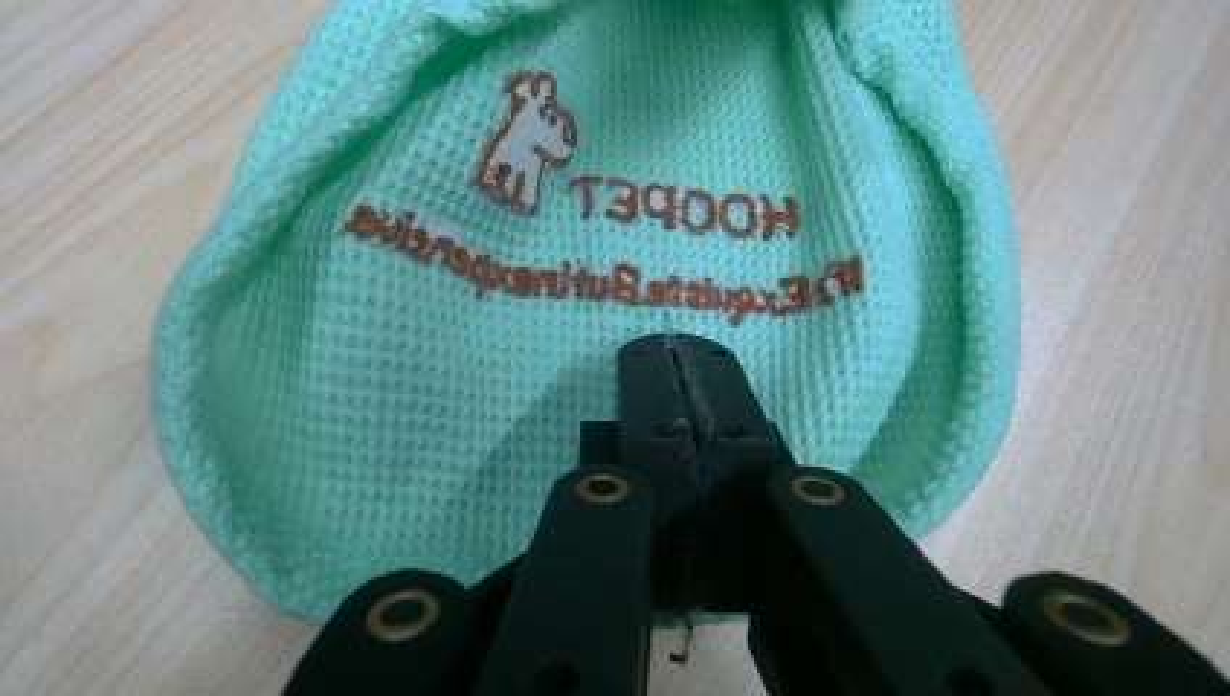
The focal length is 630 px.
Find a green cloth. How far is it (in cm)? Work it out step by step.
Pixel: (549, 181)
Edge pixels: (163, 310), (1016, 310)
Apparent size = 1016 - 163 = 853 px
Real size ~ 14.5 cm
Distance = focal length * real size / apparent size = 630 * 14.5 / 853 = 10.7 cm
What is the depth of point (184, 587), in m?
0.10
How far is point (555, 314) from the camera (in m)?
0.10
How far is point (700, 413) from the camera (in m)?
0.08
